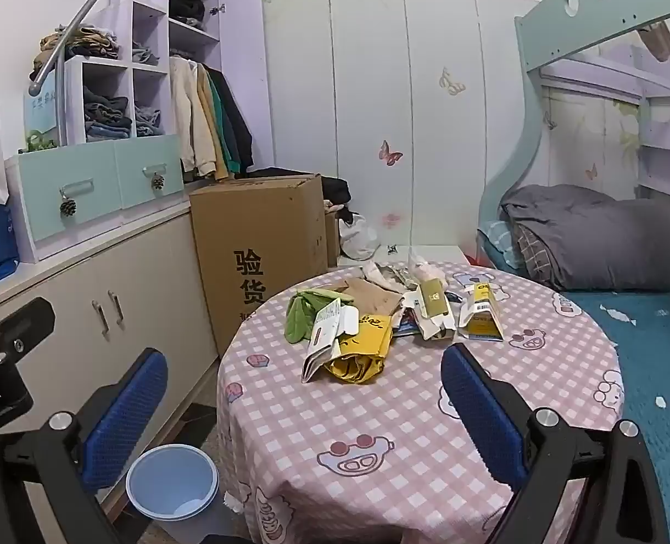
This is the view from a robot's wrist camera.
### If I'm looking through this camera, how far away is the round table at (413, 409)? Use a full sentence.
Judging by eye, the round table at (413, 409) is 32.2 cm from the camera.

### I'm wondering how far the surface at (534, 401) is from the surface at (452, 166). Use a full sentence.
distance from the surface at (452, 166) to the surface at (534, 401) is roughly 152.1 cm

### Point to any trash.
(386, 321)

